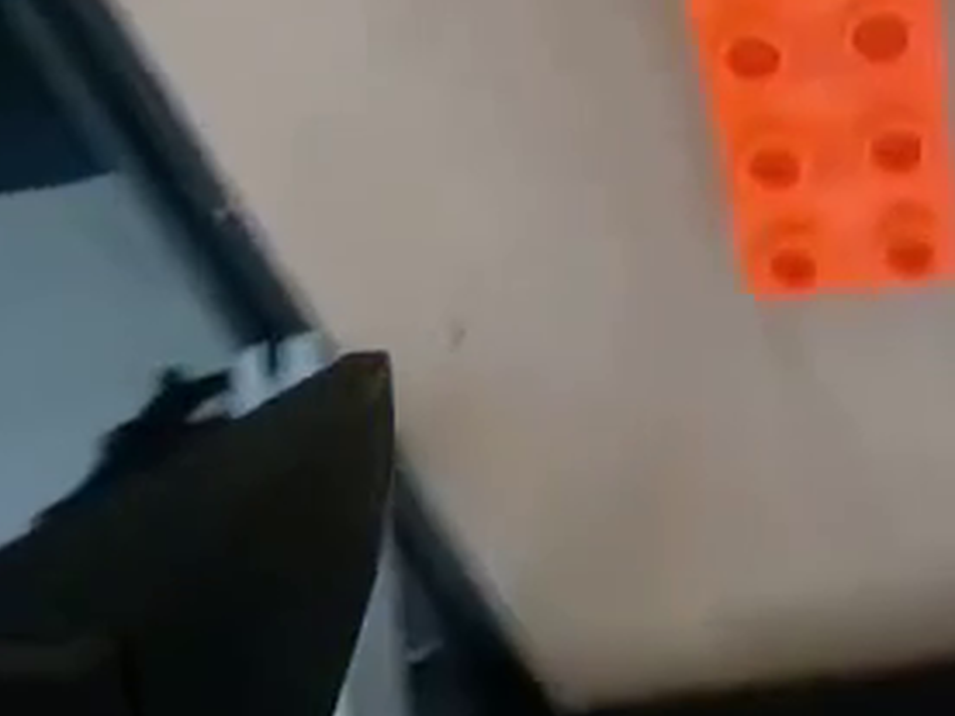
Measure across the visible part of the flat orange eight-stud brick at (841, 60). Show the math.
Actual size ≈ 3.1 cm
Edges: (703, 81), (943, 45)
Apparent size = √((943 - 703)² + (81 - 45)²) = 243 px
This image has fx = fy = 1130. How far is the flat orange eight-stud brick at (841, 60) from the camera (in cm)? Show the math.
Depth = focal length · actual size / apparent size = 1130 · 3.1 / 243 = 14.4 cm
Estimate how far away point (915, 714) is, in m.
0.220
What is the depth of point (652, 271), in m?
0.193
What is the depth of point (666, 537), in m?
0.224
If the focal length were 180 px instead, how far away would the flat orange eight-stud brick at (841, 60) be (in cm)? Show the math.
Depth = focal length · actual size / apparent size = 180 · 3.1 / 243 = 2.3 cm
